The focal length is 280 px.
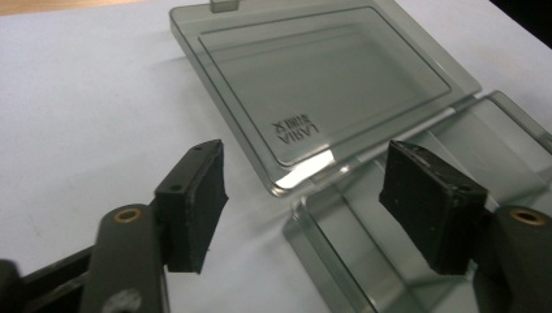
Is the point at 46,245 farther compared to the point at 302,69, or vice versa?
the point at 302,69

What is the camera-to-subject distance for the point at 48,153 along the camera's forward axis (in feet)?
0.483

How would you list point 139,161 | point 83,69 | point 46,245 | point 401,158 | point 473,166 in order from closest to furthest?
point 401,158, point 46,245, point 139,161, point 83,69, point 473,166

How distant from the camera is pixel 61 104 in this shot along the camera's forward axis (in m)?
0.163

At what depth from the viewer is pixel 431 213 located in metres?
0.079

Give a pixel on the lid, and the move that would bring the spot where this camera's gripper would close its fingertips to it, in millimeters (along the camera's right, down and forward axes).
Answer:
(326, 85), offset (28, -56, 103)

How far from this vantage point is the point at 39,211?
0.133 meters

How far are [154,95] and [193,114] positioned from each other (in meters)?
0.028

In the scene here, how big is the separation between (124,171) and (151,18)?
132 millimetres

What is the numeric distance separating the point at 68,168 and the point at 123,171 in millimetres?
26

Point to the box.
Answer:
(365, 261)

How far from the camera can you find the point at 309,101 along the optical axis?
0.202m

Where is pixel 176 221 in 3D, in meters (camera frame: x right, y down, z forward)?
(-0.024, 0.016, 0.069)

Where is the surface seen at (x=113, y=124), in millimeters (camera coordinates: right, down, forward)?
(-95, -19, 165)

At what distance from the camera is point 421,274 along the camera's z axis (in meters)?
0.157

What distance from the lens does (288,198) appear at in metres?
0.167

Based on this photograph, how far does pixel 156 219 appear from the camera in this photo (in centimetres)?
6.8

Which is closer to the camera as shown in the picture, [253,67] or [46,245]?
[46,245]

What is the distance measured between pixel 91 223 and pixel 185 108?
0.278 ft
